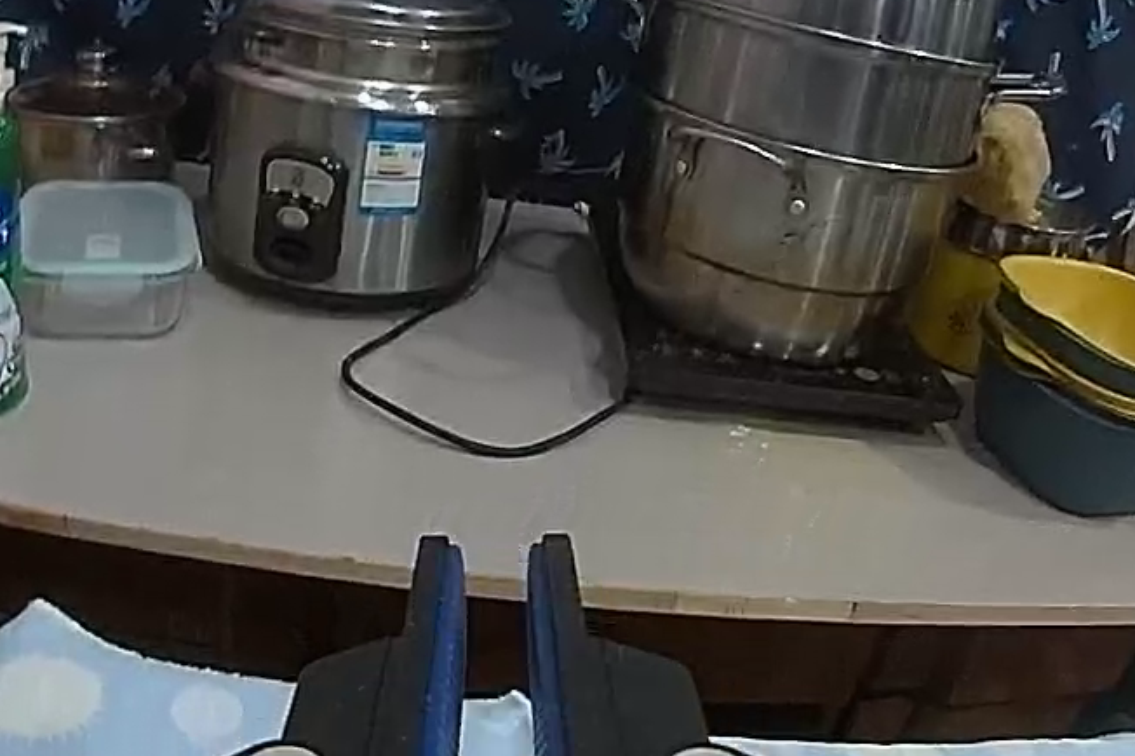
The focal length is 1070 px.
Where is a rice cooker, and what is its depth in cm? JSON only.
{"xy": [361, 133], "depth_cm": 80.5}
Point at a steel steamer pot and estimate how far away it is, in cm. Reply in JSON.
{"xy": [815, 94], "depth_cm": 71.2}
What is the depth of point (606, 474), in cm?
70.9
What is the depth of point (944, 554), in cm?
66.5
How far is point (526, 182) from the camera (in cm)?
116.6
